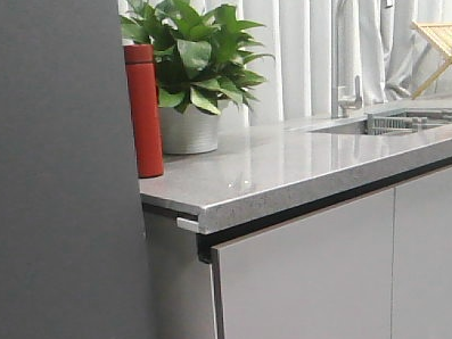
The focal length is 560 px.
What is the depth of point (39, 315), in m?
0.679
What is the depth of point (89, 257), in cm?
71.7
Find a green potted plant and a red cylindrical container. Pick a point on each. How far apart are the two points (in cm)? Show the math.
Green potted plant: at (204, 49), depth: about 101.5 cm
Red cylindrical container: at (138, 55), depth: about 90.3 cm
Offset across the image: about 11.5 cm
Depth offset = 101.5 - 90.3 = 11.2 cm
Distance = sqrt(offset across the image^2 + depth offset^2) = sqrt(11.5^2 + 11.2^2) = 16.1 cm
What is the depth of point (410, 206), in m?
1.124
